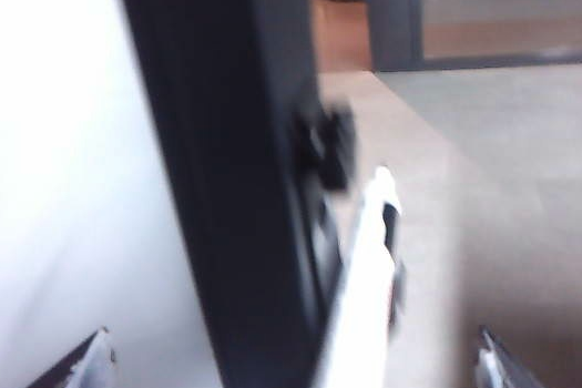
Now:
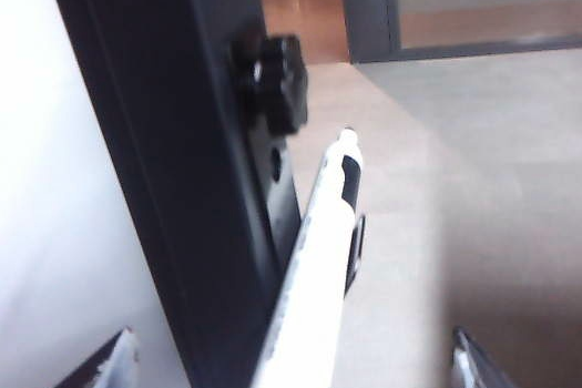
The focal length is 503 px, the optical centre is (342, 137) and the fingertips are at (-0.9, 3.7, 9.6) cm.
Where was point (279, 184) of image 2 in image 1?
[324, 231]
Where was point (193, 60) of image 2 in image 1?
[258, 126]
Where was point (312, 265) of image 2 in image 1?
[354, 317]
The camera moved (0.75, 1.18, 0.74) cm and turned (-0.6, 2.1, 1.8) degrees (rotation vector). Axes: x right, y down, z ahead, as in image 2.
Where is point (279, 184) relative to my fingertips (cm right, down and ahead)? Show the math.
Match in image 1: (324, 231)
Lens distortion: small
With the camera's turn undone = (324, 231) rotated by (0.6, -2.1, -1.8) degrees = (308, 227)
Shift in y = 227 - 184 = 43 px
Pixels from centre = 227 - 137 = 90 px
Depth = (focal length · move down - pixels from centre · move ahead) / shift = (503 · 1.18 - 90 · 0.74) / 43 = (593.54 - 66.6) / 43 = 526.94 / 43 = 12.3 cm
Right of the camera = (x - centre x) · depth / focal length = (279 - 342) · 12.3 / 503 = -1.5 cm
Down from the camera = (y - centre y) · depth / focal length = (184 - 137) · 12.3 / 503 = 1.1 cm
Offset = (right, down, depth) - fingertips = (-1.5, 1.1, 12.3) - (-0.9, 3.7, 9.6) = (-0.6, -2.6, 2.7) cm
Between the fingers? no
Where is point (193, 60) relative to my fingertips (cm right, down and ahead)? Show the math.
Match in image 1: (258, 126)
Lens distortion: small
With the camera's turn undone = (258, 126) rotated by (0.6, -2.1, -1.8) degrees = (239, 124)
Shift in y = 124 - 60 = 64 px
Pixels from centre = 124 - 137 = -13 px
Depth = (focal length · move down - pixels from centre · move ahead) / shift = (503 · 1.18 - (-13) · 0.74) / 64 = (593.54 - (-9.62)) / 64 = 603.16 / 64 = 9.4 cm
Right of the camera = (x - centre x) · depth / focal length = (193 - 342) · 9.4 / 503 = -2.8 cm
Down from the camera = (y - centre y) · depth / focal length = (60 - 137) · 9.4 / 503 = -1.4 cm
Offset = (right, down, depth) - fingertips = (-2.8, -1.4, 9.4) - (-0.9, 3.7, 9.6) = (-1.9, -5.1, -0.2) cm
Between the fingers? no
